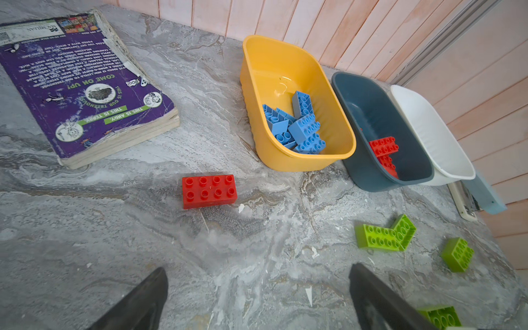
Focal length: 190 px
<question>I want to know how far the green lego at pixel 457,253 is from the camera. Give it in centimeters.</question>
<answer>It's about 33.0 centimeters away.</answer>
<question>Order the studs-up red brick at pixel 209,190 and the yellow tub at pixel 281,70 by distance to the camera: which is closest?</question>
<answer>Looks like the studs-up red brick.</answer>
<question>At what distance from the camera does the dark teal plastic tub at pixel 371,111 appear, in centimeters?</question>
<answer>About 44.9 centimeters from the camera.</answer>
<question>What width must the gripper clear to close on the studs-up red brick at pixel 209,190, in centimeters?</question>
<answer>Maybe 3.4 centimeters.</answer>
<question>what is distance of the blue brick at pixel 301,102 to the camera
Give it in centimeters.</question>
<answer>36.7 centimeters, roughly.</answer>
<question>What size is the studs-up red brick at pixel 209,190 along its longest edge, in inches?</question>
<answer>Maybe 2.5 inches.</answer>
